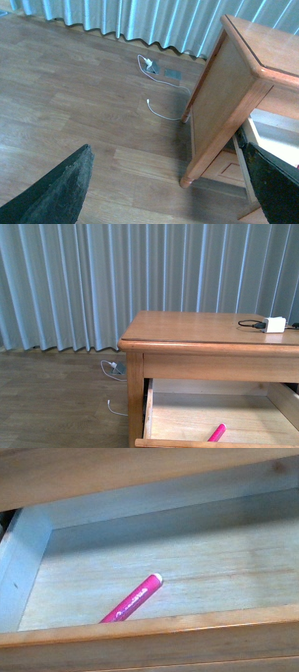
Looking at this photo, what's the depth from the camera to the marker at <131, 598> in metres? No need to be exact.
0.41 m.

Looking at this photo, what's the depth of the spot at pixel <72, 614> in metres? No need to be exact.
0.43 m.

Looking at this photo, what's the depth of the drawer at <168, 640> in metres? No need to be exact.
0.26 m.

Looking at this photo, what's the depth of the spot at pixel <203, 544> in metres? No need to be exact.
0.46 m.

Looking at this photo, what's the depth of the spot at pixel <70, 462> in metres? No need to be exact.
0.36 m.

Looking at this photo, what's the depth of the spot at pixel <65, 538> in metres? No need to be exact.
0.53 m.

